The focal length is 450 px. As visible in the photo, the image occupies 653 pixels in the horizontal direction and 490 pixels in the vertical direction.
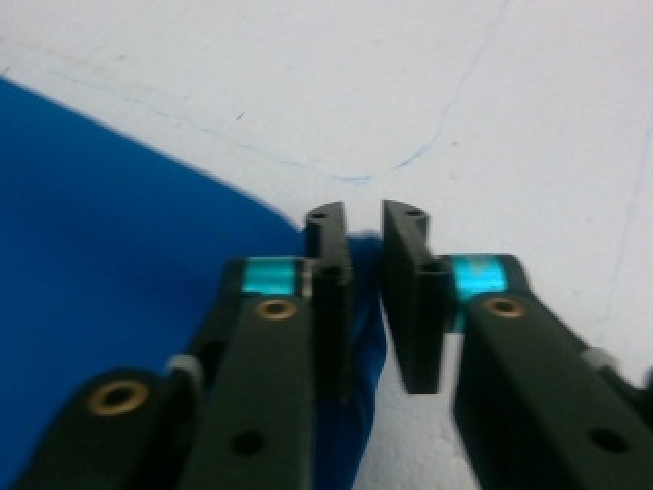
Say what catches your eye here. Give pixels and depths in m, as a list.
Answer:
- cloth [39,254]: 0.147 m

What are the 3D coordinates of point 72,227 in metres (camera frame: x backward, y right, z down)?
(-0.152, -0.088, -0.006)

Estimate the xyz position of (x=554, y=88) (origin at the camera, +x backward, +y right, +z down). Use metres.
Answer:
(-0.186, 0.095, -0.065)

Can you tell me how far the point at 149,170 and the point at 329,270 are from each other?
0.358 feet

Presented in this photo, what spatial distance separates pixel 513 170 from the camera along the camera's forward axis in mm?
164

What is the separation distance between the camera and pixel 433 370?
8.8 cm

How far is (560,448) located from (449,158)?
134mm

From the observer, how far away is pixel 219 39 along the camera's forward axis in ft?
0.700

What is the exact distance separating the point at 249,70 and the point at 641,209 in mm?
165

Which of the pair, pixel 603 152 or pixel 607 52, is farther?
pixel 607 52

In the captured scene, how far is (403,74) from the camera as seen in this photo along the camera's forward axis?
0.194 meters

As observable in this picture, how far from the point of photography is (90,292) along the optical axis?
13.6 centimetres

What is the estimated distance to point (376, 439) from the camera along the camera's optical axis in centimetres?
11.6

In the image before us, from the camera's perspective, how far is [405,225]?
0.098m

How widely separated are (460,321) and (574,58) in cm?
17.0

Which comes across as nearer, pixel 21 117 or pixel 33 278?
pixel 33 278

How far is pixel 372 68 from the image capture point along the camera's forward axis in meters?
0.197

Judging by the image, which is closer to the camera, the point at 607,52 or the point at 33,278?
the point at 33,278
